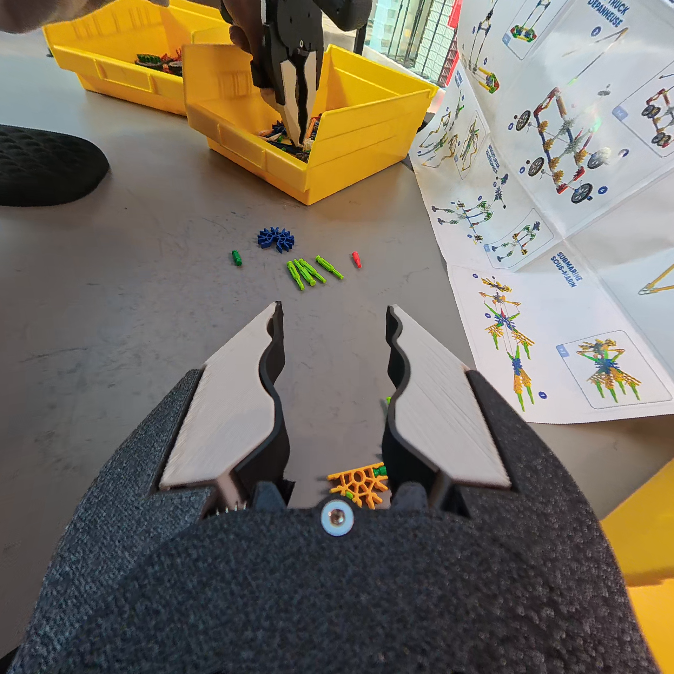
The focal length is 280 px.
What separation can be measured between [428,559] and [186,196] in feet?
1.279

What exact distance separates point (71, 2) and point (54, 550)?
0.403m

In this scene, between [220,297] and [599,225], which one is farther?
[599,225]

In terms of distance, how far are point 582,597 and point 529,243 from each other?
371 mm

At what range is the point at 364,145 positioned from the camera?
0.364 meters

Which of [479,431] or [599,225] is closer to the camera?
[479,431]

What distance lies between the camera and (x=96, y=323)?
8.33 inches

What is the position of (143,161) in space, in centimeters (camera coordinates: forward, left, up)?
(35.2, 24.1, 21.8)

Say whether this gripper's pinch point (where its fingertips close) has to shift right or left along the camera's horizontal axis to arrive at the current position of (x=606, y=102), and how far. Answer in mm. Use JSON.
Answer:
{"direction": "right", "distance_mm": 251}

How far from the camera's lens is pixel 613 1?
25.3 cm

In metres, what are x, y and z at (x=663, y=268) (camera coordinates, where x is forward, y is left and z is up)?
(0.242, -0.280, 0.059)

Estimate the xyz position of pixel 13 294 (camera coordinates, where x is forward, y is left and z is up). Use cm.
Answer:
(21.3, 24.4, 3.2)

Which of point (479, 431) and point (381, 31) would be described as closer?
point (479, 431)

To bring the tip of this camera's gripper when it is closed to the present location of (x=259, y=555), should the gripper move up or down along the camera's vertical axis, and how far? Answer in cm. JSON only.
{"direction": "down", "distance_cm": 5.1}

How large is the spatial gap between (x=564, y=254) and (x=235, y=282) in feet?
1.112

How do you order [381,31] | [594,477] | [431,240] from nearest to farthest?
[594,477]
[431,240]
[381,31]

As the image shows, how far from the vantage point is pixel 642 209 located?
251 millimetres

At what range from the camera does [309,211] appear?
0.352 meters

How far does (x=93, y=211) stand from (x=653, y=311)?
1.717ft

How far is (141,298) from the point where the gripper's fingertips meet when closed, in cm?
17.9

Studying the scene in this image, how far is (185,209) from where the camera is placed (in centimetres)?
31.1

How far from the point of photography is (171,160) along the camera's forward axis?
1.199 ft

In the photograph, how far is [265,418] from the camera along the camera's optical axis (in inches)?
2.99

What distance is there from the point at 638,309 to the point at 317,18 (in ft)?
1.495

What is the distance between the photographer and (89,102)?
1.380ft

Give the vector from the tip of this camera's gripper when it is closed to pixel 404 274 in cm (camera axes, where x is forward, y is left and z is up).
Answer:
(15.8, -7.4, 5.4)

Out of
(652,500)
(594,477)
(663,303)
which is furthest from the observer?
(663,303)
